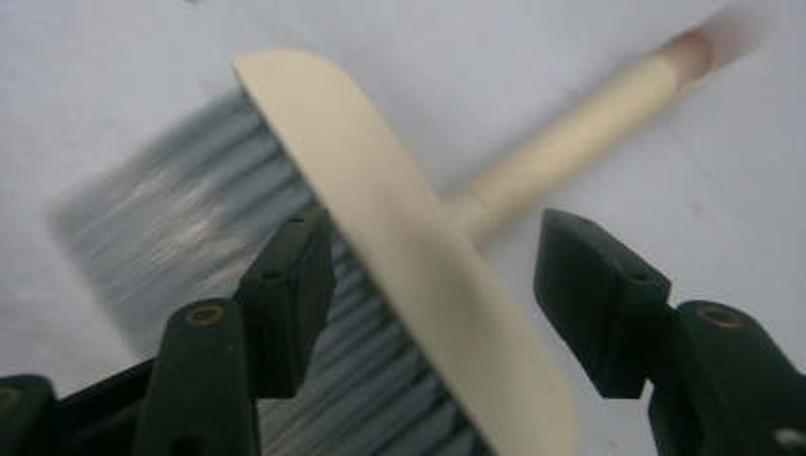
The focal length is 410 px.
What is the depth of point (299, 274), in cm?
7.6
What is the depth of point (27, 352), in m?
0.12
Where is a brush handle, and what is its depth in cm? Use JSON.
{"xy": [502, 194], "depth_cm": 16.3}
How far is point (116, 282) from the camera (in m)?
0.13
